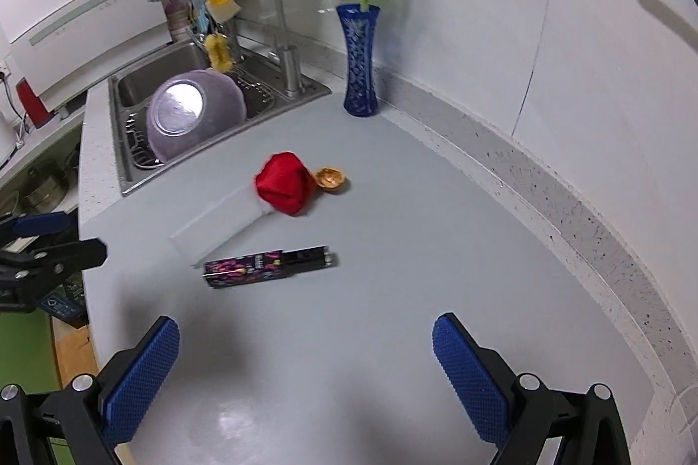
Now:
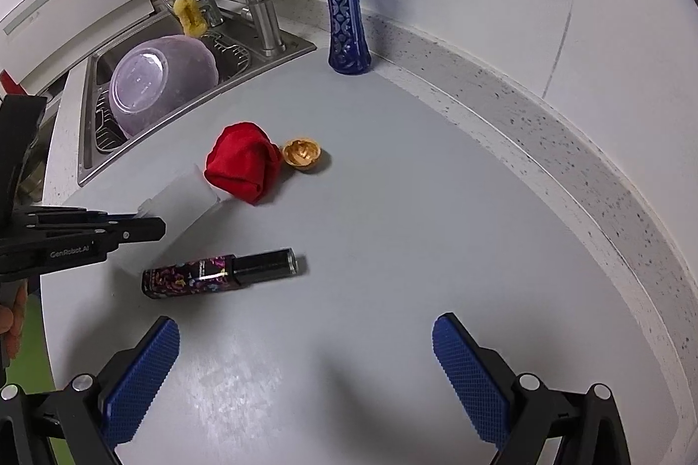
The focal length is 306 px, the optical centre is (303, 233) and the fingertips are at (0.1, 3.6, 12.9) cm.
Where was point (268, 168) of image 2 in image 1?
[305, 188]
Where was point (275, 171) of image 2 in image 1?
[310, 191]
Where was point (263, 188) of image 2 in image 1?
[302, 203]
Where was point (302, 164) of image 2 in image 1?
[329, 186]
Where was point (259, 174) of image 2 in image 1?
[300, 192]
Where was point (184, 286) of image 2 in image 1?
[243, 274]
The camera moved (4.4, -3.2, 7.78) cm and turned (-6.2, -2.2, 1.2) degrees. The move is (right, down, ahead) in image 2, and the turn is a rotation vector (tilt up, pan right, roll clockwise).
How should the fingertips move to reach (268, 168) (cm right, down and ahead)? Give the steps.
Match in image 1: (305, 188)
Lens distortion: small
Corrected for the turn = (305, 188) rotated by (6.2, 2.2, -1.2) degrees = (316, 153)
Disparity in x = 316 - 268 = 48 px
Pixels from centre = 316 - 303 = 13 px
Depth = (focal length · move right - pixels from centre · move ahead) / disparity = (306 · 4.4 - 13 · 7.78) / 48 = (1346.4 - 101.14) / 48 = 1245.26 / 48 = 25.9 cm
Right of the camera = (x - centre x) · depth / focal length = (268 - 303) · 25.9 / 306 = -3.0 cm
Down from the camera = (y - centre y) · depth / focal length = (168 - 233) · 25.9 / 306 = -5.5 cm
From the fingertips = (right, down, depth) - fingertips = (-3.0, -5.5, 25.9) - (0.1, 3.6, 12.9) = (-3.1, -9.1, 13.0) cm
Between the fingers? no
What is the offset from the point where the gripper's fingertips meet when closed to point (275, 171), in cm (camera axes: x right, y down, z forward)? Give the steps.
Match in image 1: (310, 191)
Lens distortion: small
Corrected for the turn = (310, 191) rotated by (6.2, 2.2, -1.2) degrees = (321, 156)
Disparity in x = 321 - 275 = 46 px
Pixels from centre = 321 - 303 = 18 px
Depth = (focal length · move right - pixels from centre · move ahead) / disparity = (306 · 4.4 - 18 · 7.78) / 46 = (1346.4 - 140.04) / 46 = 1206.36 / 46 = 26.2 cm
Right of the camera = (x - centre x) · depth / focal length = (275 - 303) · 26.2 / 306 = -2.4 cm
Down from the camera = (y - centre y) · depth / focal length = (171 - 233) · 26.2 / 306 = -5.3 cm
From the fingertips = (right, down, depth) - fingertips = (-2.4, -5.3, 26.2) - (0.1, 3.6, 12.9) = (-2.5, -8.9, 13.3) cm
Between the fingers? no
